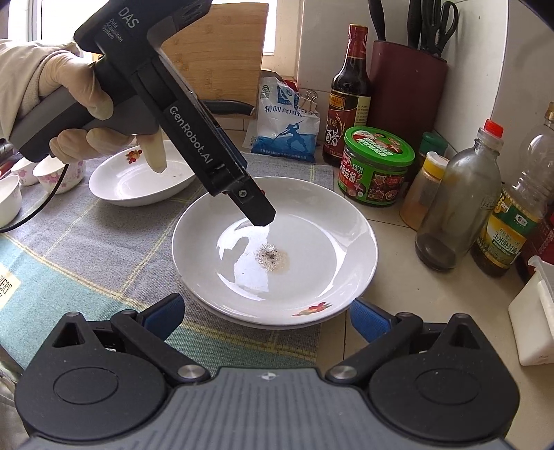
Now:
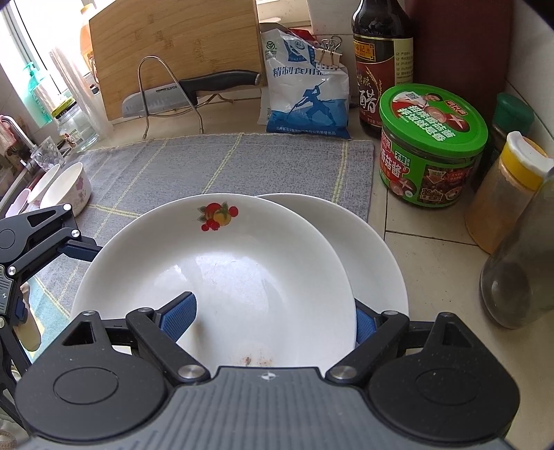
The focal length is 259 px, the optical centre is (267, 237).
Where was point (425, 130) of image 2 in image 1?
[374, 150]
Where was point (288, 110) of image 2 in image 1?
[274, 137]
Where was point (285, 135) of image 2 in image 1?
[266, 156]
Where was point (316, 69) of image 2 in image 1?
[297, 111]
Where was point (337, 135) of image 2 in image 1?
[306, 160]
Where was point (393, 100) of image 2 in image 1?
[353, 134]
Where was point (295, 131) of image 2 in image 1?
[275, 153]
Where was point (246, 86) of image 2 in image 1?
[240, 115]
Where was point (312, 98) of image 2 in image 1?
[293, 131]
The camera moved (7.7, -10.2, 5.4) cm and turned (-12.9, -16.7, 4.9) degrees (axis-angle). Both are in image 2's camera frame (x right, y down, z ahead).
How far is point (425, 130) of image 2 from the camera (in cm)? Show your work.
Same point in image 1: (374, 150)
Lens distortion: too large to triangulate
Depth ≈ 16.2 cm
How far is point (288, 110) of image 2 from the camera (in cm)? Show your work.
Same point in image 1: (274, 137)
Lens distortion: too large to triangulate
Depth ≈ 29.0 cm
